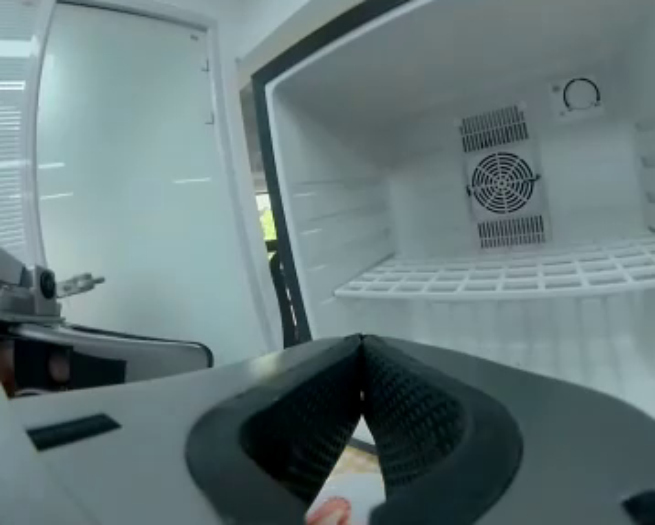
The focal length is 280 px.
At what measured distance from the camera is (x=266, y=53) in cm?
131.8

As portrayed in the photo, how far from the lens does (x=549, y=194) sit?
10.69 inches

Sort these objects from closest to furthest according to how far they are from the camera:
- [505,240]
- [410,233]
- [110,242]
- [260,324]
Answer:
[505,240] → [410,233] → [110,242] → [260,324]

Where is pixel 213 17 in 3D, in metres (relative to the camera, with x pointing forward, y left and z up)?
(1.180, 0.730, 1.372)

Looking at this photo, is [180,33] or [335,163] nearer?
[335,163]

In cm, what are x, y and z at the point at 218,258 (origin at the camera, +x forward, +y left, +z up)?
(148.0, 58.8, 0.8)

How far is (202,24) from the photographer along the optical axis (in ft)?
3.796

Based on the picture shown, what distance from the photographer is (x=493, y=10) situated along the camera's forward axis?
0.429 ft

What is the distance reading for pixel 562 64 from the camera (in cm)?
20.1

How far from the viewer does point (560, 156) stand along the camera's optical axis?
248mm

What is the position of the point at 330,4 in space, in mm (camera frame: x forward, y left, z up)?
(969, 27, 1218)

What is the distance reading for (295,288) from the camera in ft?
0.993

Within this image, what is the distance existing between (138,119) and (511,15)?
1509 mm

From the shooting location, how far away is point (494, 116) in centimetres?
28.4

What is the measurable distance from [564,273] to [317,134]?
11.47 inches

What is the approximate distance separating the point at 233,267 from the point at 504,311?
1.422 m

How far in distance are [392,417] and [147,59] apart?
5.558ft

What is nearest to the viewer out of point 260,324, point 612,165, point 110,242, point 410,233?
point 612,165

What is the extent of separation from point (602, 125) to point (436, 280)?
0.914 ft

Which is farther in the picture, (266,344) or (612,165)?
(266,344)

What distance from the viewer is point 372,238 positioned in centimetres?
38.0

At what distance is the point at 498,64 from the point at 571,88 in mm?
105

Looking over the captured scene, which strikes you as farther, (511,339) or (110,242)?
(110,242)
